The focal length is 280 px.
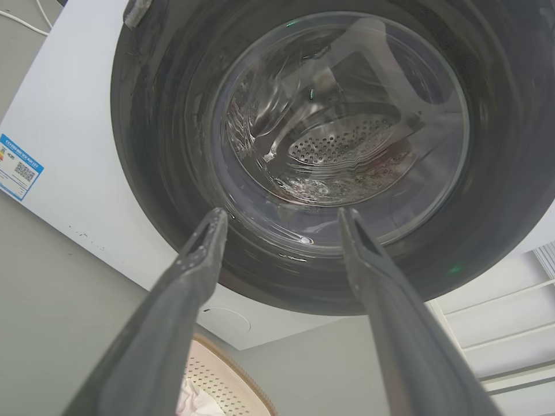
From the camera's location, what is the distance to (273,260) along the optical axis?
1.396 ft

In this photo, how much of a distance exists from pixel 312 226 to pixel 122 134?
0.28m

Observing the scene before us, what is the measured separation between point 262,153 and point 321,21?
0.600ft

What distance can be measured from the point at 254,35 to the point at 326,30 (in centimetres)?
7.4

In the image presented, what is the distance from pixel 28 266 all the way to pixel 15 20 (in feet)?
2.21

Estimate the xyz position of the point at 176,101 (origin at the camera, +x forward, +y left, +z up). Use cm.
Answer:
(31.2, 11.1, 11.8)

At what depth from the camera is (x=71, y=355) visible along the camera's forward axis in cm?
46.8

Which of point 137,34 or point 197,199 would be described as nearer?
point 137,34

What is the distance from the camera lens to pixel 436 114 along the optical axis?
301 millimetres

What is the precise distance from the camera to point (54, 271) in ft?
1.68

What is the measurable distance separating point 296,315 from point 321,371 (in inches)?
18.92

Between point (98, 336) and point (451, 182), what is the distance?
61.6 centimetres

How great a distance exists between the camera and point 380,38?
267mm

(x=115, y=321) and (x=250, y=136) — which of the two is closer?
(x=250, y=136)

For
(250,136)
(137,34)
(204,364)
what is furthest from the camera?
(204,364)

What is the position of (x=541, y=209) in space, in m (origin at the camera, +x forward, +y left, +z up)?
(0.288, -0.291, -0.002)

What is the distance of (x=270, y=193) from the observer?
17.10 inches

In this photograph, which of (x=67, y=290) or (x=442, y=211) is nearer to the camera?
(x=442, y=211)

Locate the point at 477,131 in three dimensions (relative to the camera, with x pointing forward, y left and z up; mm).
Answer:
(280, -211, 81)

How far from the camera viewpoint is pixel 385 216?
40.0cm

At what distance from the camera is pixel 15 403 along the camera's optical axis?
0.39m

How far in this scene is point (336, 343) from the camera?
1.04 metres

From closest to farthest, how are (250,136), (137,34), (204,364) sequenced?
(137,34)
(250,136)
(204,364)
